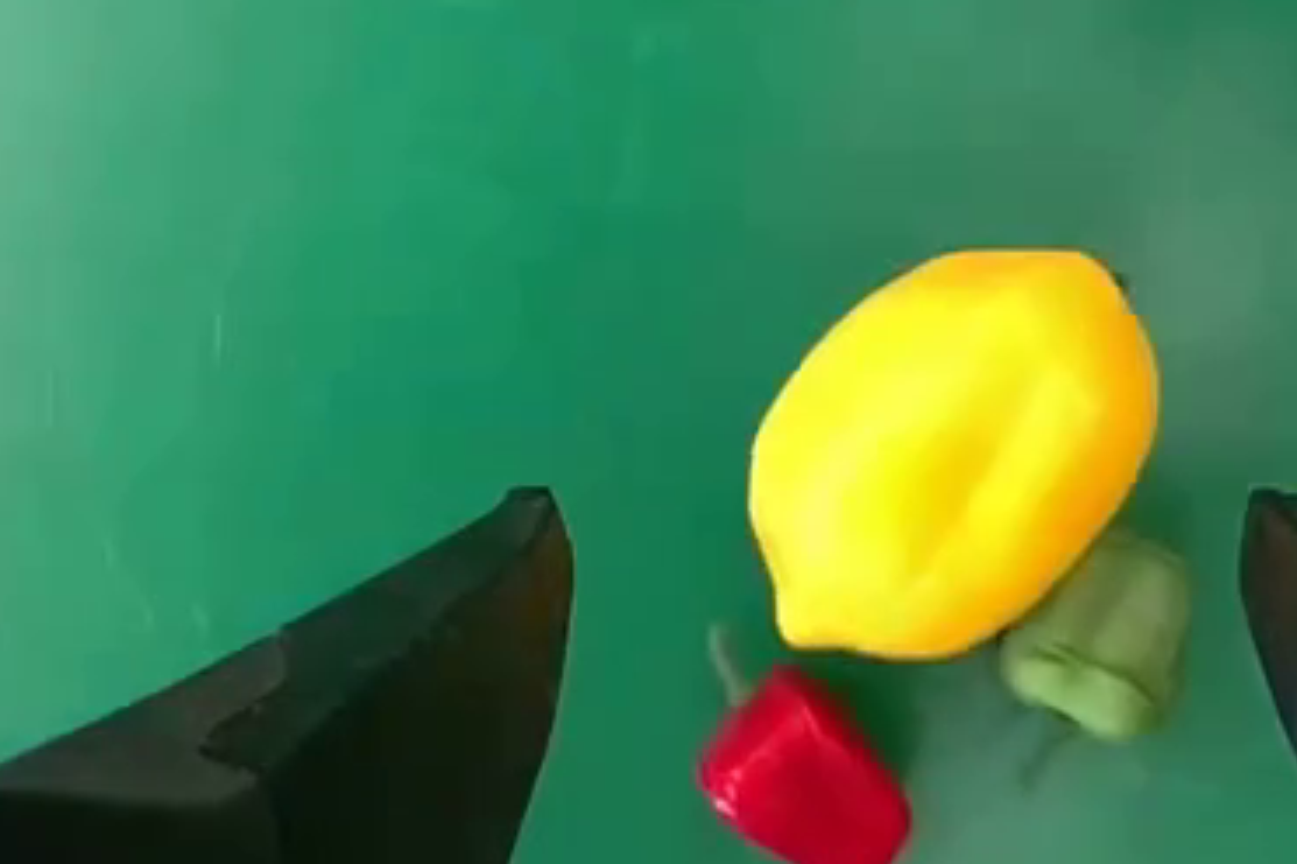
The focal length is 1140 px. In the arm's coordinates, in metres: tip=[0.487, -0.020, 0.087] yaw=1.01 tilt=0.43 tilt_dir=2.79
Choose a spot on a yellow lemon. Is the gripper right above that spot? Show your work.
Yellow lemon: pixel (949, 449)
Spot straight below the gripper: (916, 516)
Offset right in the picture ≈ 0.003 m
Offset up in the picture ≈ 0.008 m
Picture right, in the arm's axes = (cos(yaw), sin(yaw)) = (cos(1.01), sin(1.01)) = (0.532, 0.847)
Picture up, in the arm's axes = (-sin(yaw), cos(yaw)) = (-0.847, 0.532)
Move = offset right × picture right + offset up × picture up = 0.003 × (0.532, 0.847) + 0.008 × (-0.847, 0.532) = (-0.005, 0.007) m
New position = tip + move = (0.487, -0.020) + (-0.005, 0.007) = (0.482, -0.013) m
Length of the move = √((-0.005)² + 0.007²) = 0.009 m
Lined up (within 0.02 m)? 0.009 < 0.02, so yes
